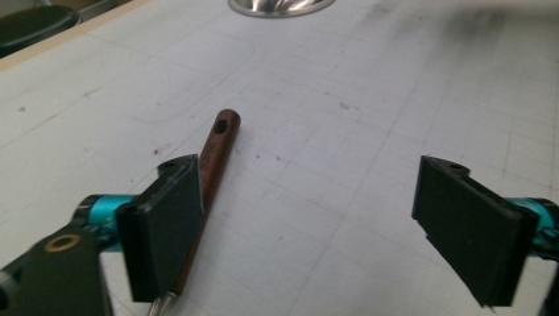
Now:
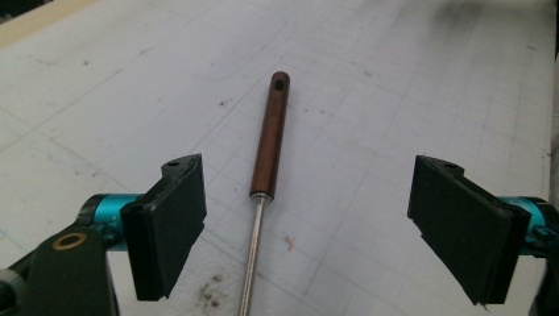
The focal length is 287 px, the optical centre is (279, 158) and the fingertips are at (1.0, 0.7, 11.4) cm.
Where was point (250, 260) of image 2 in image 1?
out of view
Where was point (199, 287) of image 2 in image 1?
out of view
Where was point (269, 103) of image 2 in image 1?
[203, 150]
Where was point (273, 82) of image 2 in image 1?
[215, 123]
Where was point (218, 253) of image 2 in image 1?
out of view
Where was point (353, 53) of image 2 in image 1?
[329, 82]
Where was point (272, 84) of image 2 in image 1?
[213, 126]
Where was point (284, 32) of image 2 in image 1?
[249, 63]
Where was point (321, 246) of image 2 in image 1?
out of view
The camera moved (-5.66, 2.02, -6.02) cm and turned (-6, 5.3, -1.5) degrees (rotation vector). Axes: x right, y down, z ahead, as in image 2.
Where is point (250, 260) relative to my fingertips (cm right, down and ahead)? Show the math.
In image 1: out of view, so can't triangulate
Depth by eye ~ 17.9 cm
Right of the camera = (x - centre x) * depth / focal length = (250 - 279) * 17.9 / 287 = -1.8 cm
Down from the camera = (y - centre y) * depth / focal length = (260 - 158) * 17.9 / 287 = 6.4 cm
Offset = (right, down, depth) - fingertips = (-1.8, 6.4, 17.9) - (1.0, 0.7, 11.4) = (-2.8, 5.7, 6.5) cm
Is that point where the fingertips would close? no
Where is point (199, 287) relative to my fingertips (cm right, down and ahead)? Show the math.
In image 1: out of view, so can't triangulate
Depth by eye ~ 17.0 cm
Right of the camera = (x - centre x) * depth / focal length = (199 - 279) * 17.0 / 287 = -4.7 cm
Down from the camera = (y - centre y) * depth / focal length = (287 - 158) * 17.0 / 287 = 7.6 cm
Offset = (right, down, depth) - fingertips = (-4.7, 7.6, 17.0) - (1.0, 0.7, 11.4) = (-5.7, 6.9, 5.6) cm
Is that point where the fingertips would close? no
